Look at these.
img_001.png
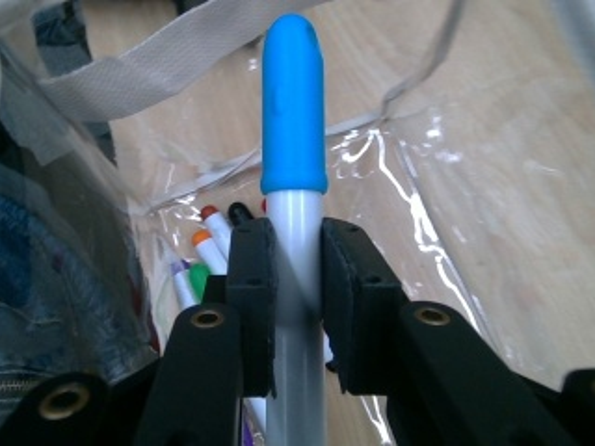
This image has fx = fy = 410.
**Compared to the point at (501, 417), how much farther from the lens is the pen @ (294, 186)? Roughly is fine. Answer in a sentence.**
The depth gap between the point at (501, 417) and the farther pen @ (294, 186) is 0.05 metres.

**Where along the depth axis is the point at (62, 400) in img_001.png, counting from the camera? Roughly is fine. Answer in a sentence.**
The range from the camera to the point at (62, 400) in img_001.png is 0.05 metres.

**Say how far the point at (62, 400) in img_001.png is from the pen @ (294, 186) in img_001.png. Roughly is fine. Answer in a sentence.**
The real-world distance between the point at (62, 400) in img_001.png and the pen @ (294, 186) in img_001.png is approximately 0.07 metres.

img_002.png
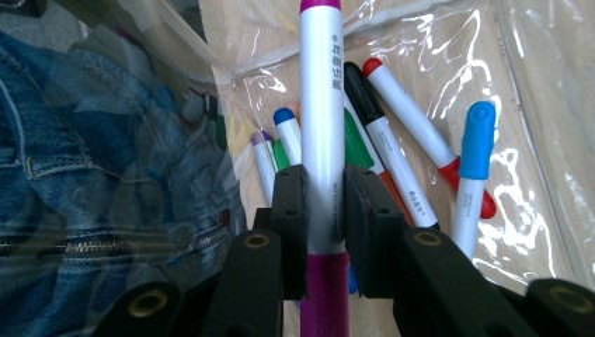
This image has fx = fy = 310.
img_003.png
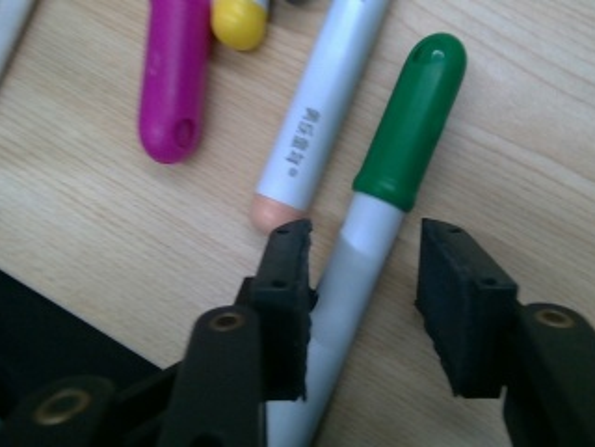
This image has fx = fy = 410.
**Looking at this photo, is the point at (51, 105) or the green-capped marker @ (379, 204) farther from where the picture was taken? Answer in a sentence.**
For the point at (51, 105) versus the green-capped marker @ (379, 204), the deeper object is the point at (51, 105).

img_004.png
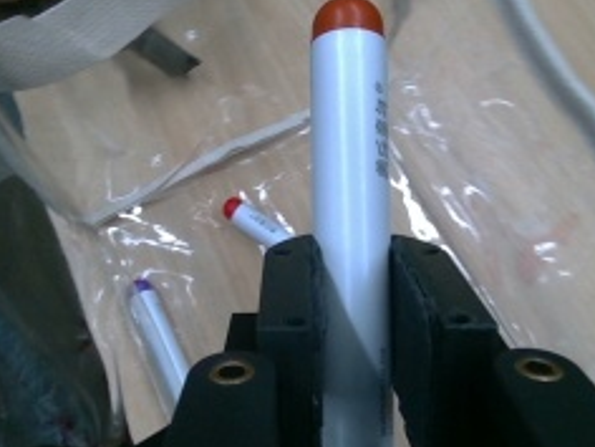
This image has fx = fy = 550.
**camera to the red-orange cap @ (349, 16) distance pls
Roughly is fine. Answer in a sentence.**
The red-orange cap @ (349, 16) lies at roughly 0.12 metres from the camera.

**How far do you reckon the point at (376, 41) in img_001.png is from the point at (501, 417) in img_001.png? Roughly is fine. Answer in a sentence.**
The segment joining the point at (376, 41) in img_001.png and the point at (501, 417) in img_001.png has a length of 0.34 metres.

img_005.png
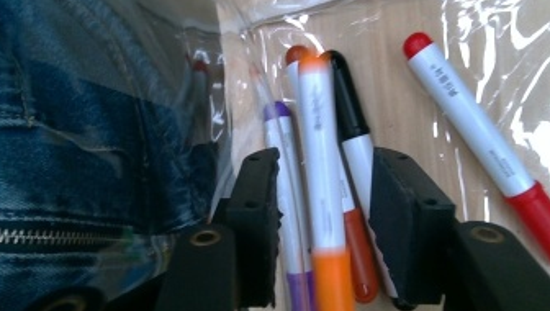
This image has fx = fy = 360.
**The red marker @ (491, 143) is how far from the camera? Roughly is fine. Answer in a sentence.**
In camera coordinates, the red marker @ (491, 143) has a depth of 0.16 metres.

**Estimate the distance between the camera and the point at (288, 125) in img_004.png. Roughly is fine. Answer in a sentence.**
From the lens, the point at (288, 125) in img_004.png is about 0.36 metres away.

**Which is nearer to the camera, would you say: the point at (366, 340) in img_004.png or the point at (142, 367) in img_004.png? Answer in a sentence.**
Out of the point at (366, 340) in img_004.png and the point at (142, 367) in img_004.png, closest to the camera is the point at (366, 340) in img_004.png.

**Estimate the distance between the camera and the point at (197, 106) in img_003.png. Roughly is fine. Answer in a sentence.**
The point at (197, 106) in img_003.png has a depth from the camera of 0.11 metres.

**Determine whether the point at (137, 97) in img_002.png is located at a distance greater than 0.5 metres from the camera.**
no

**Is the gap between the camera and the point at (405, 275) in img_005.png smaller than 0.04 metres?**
no

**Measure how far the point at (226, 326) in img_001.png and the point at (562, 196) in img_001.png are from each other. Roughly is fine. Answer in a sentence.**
As the crow flies, the point at (226, 326) in img_001.png to the point at (562, 196) in img_001.png is 0.32 metres.

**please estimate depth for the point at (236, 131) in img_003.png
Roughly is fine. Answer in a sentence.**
The point at (236, 131) in img_003.png sits 0.12 metres from the camera.

